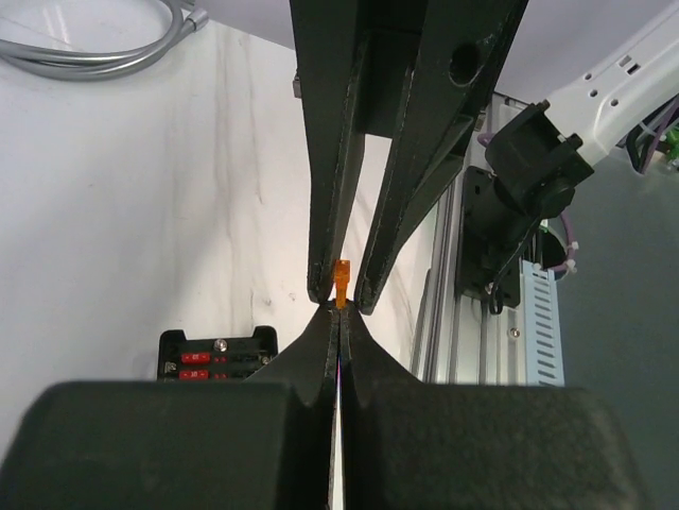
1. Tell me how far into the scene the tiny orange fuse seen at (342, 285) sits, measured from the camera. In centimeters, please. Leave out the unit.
13.7
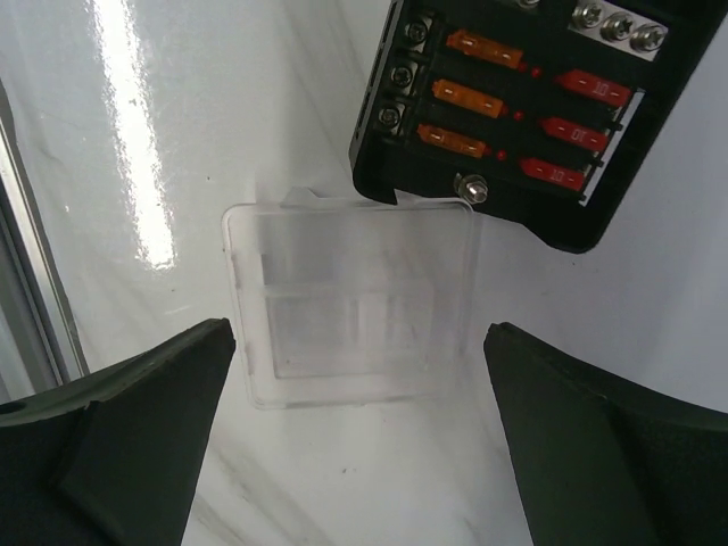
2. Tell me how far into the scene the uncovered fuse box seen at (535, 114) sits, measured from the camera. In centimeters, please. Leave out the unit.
13.0
